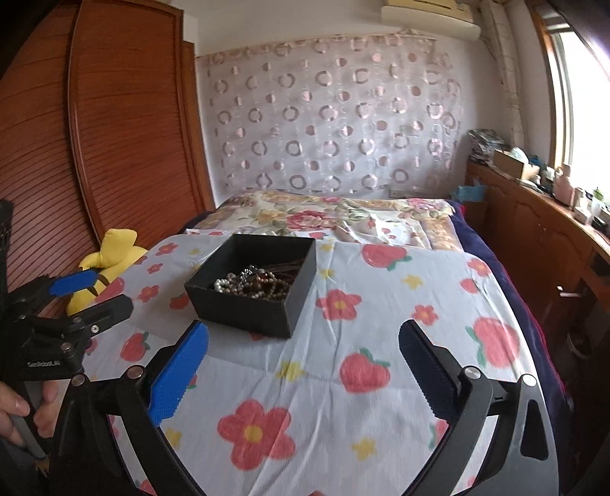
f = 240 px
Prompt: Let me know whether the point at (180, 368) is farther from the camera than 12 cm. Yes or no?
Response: No.

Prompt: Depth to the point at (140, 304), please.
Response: Approximately 30.2 cm.

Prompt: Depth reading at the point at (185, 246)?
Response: Approximately 45.4 cm.

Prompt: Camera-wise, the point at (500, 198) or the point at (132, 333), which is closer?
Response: The point at (132, 333).

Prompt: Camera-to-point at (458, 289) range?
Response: Approximately 27.8 cm.

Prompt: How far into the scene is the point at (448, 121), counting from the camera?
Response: Approximately 145.8 cm.

